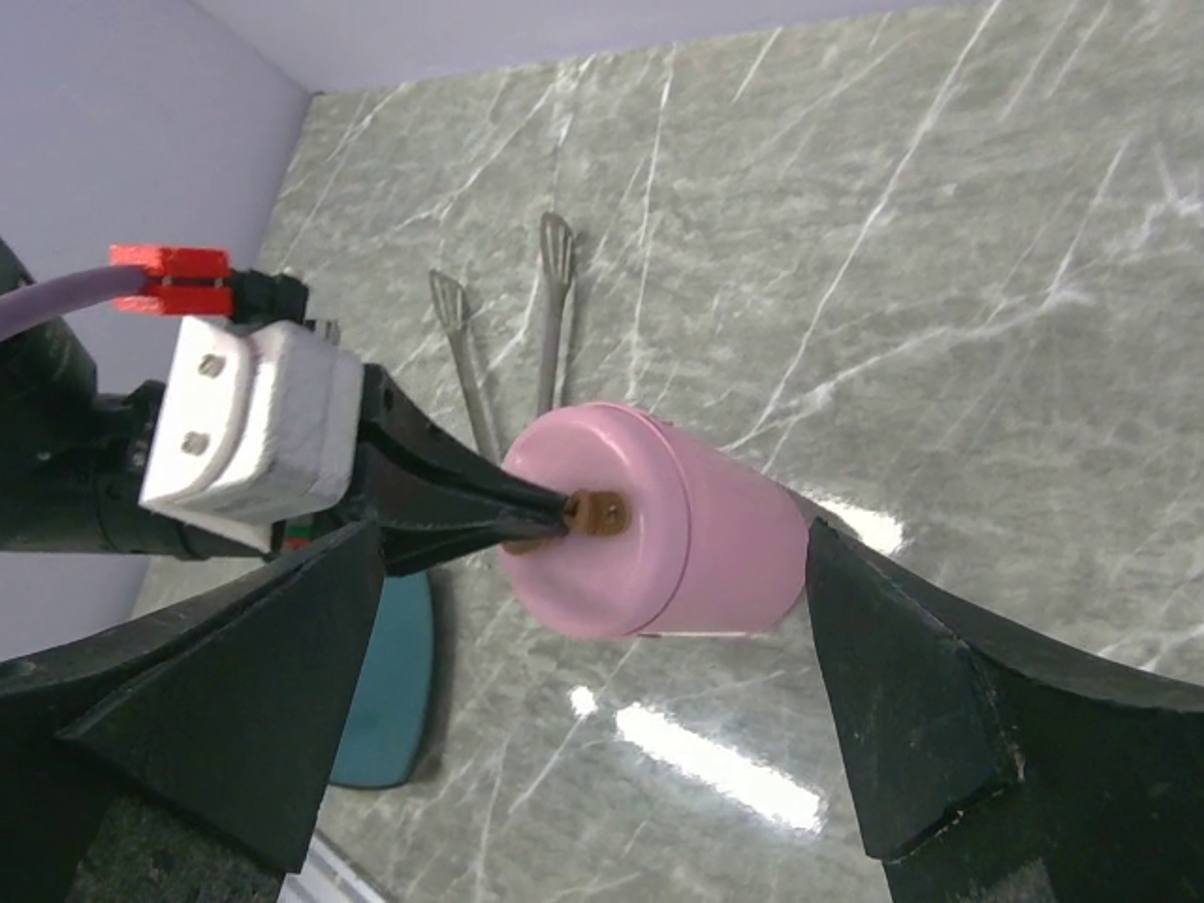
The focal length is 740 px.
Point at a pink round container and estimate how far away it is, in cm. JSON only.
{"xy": [708, 559], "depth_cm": 33.1}
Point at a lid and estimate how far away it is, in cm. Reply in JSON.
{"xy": [595, 587], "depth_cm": 31.8}
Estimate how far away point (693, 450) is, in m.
0.34
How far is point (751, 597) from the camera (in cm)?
38.1
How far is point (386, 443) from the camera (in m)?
0.25
